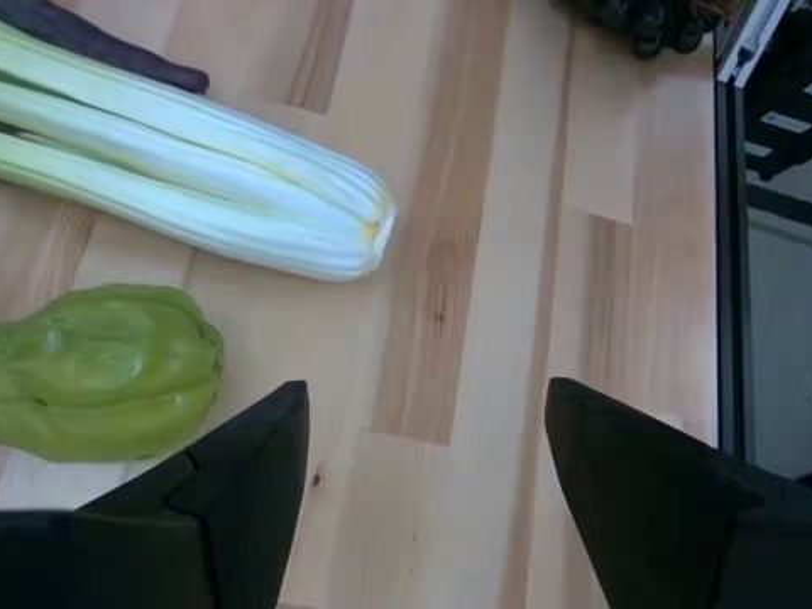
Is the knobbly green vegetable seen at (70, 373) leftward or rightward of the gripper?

left

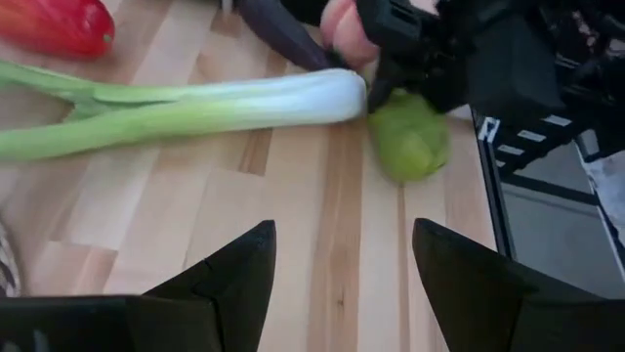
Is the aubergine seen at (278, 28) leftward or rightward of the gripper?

left

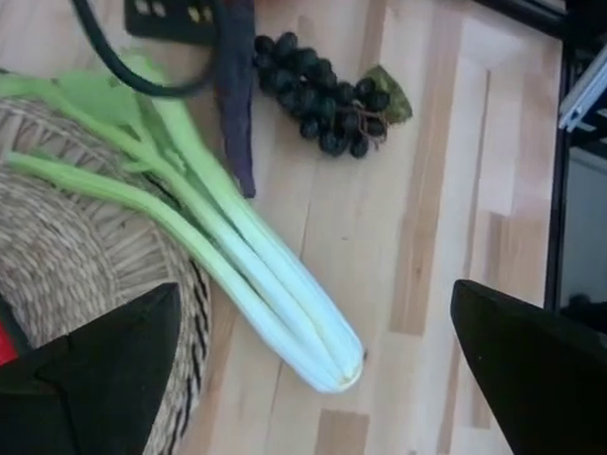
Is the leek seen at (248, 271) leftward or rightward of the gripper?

left

